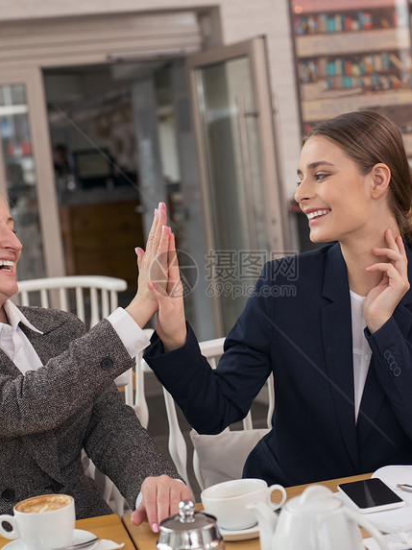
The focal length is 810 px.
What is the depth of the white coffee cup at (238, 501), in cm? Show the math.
Edges: (203, 510), (286, 494)
Actual size across the view ~ 10.9 cm
Size in the image = sqrt((286 - 203)**2 + (510 - 494)**2) = 85 px
Distance from the camera = focal length * actual size / size in the image = 810 * 10.9 / 85 = 103.9 cm
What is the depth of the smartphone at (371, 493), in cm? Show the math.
Edges: (338, 486), (404, 504)
Actual size across the view ~ 9.5 cm
Size in the image = sqrt((404 - 338)**2 + (504 - 486)**2) = 68 px
Distance from the camera = focal length * actual size / size in the image = 810 * 9.5 / 68 = 113.2 cm
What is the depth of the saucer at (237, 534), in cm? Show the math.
Edges: (221, 535), (259, 530)
Actual size across the view ~ 4.9 cm
Size in the image = sqrt((259 - 221)**2 + (535 - 530)**2) = 38 px
Distance from the camera = focal length * actual size / size in the image = 810 * 4.9 / 38 = 104.4 cm
